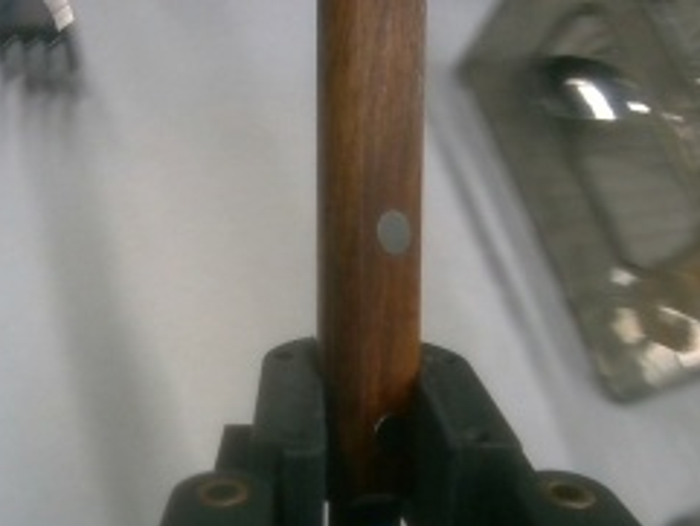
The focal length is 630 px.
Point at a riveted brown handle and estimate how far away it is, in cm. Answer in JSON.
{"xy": [370, 30], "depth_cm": 8.0}
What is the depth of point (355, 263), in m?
0.083
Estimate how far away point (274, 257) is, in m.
0.196
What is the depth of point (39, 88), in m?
0.191
